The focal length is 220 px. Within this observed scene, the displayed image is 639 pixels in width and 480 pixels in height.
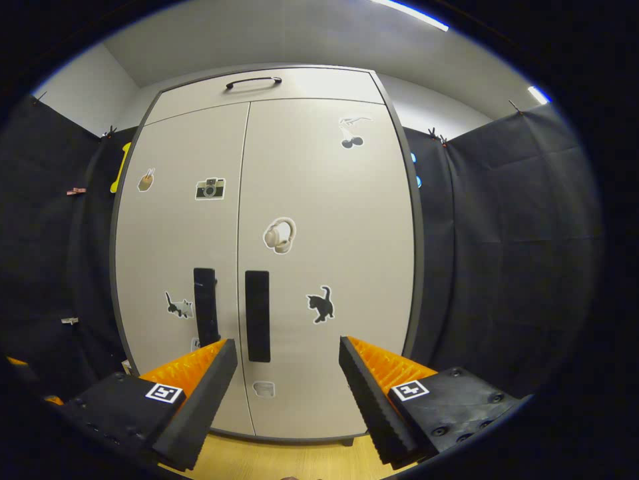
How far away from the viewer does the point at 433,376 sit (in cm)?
7.4

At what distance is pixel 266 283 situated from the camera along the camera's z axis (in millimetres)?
238

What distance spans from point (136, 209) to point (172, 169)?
0.333ft

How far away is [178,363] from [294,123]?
35.3cm

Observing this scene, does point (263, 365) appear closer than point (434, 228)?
Yes

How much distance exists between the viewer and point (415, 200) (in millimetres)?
279

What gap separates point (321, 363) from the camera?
262 millimetres

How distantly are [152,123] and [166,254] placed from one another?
0.32 meters

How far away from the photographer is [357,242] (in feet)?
0.90

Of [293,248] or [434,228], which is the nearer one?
[293,248]

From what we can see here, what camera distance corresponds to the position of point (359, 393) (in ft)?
0.29

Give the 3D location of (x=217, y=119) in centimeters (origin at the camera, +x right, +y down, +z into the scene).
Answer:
(-16.2, -23.8, 27.8)

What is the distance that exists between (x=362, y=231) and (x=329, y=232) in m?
0.04

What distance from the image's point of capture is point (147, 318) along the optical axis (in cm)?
25.0

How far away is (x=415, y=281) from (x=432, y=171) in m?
0.79

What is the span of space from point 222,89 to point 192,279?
40.3cm

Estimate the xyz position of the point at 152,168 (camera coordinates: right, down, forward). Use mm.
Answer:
(-283, -147, 265)

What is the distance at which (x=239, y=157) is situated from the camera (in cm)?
27.5

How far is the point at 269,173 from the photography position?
27.5cm

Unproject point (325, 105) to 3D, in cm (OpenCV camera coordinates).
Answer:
(2.1, -24.9, 28.6)

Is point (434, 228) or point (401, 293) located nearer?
point (401, 293)
